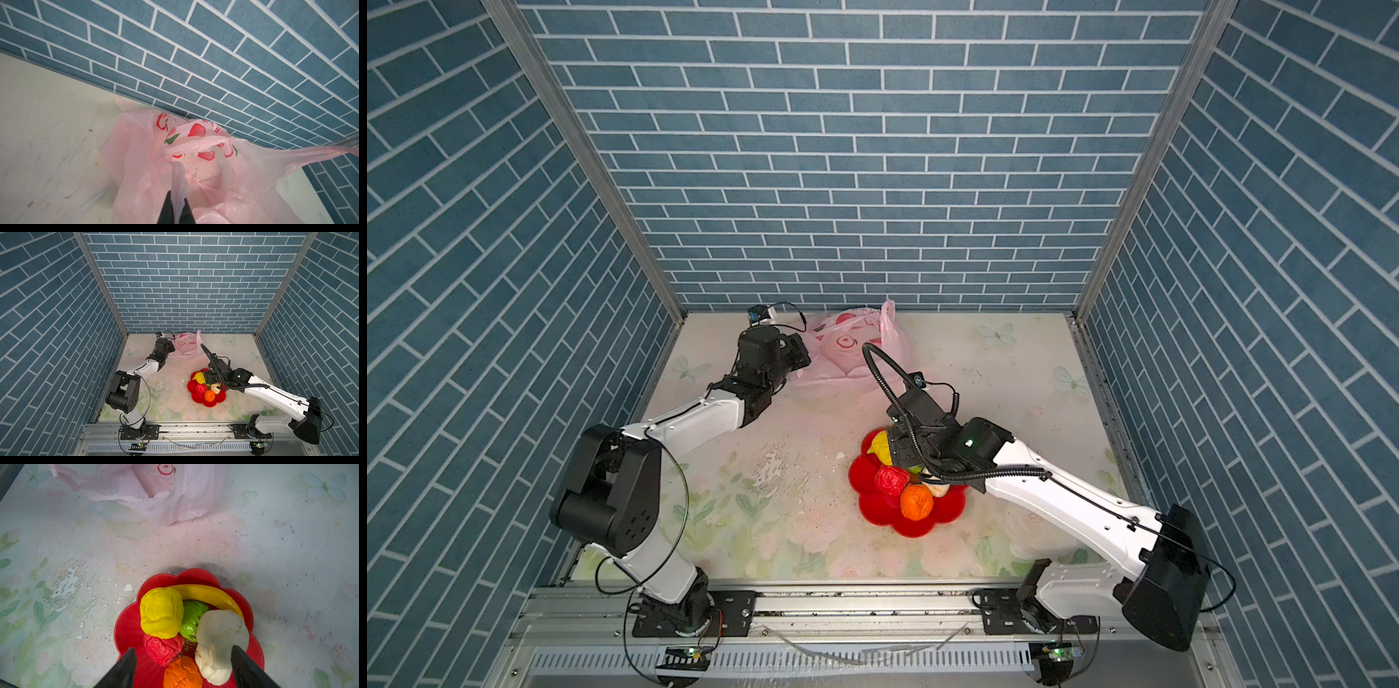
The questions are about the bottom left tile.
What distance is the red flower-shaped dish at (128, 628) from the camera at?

24.2 cm

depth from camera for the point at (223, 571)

29.4 cm

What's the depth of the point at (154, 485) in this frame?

36.2 cm

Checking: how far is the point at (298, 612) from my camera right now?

26.4 cm

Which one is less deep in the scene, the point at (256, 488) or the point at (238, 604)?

The point at (238, 604)

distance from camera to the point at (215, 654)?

15.2 cm

